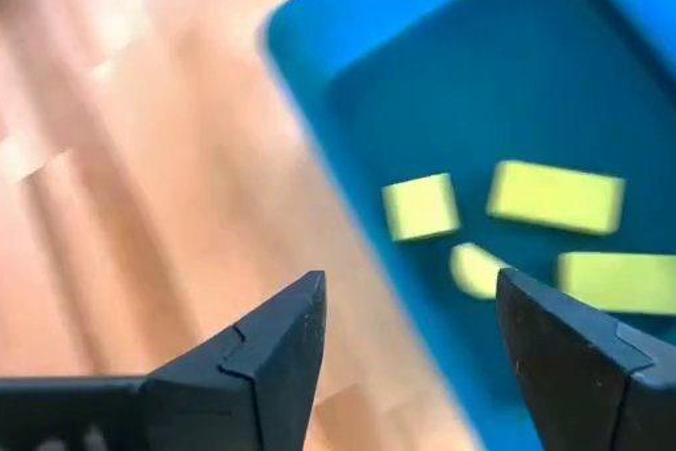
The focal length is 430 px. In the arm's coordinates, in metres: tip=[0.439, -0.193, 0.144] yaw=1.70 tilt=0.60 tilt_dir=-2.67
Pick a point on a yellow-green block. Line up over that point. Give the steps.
Yellow-green block: at (622, 283)
Where the gripper would land: (451, 295)
Gap right in the picture ≈ 0.086 m
Gap up in the picture ≈ 0.005 m
Picture right, in the arm's axes = (cos(yaw), sin(yaw)) = (cos(1.70), sin(1.70)) = (-0.129, 0.992)
Picture up, in the arm's axes = (-sin(yaw), cos(yaw)) = (-0.992, -0.129)
Move = gap right × picture right + gap up × picture up = 0.086 × (-0.129, 0.992) + 0.005 × (-0.992, -0.129) = (-0.016, 0.085) m
Target = tip + move = (0.439, -0.193) + (-0.016, 0.085) = (0.423, -0.108) m
Length of the move = √((-0.016)² + 0.085²) = 0.086 m
Lined up before the move (within 0.02 m)? 0.086 ≥ 0.02, so no
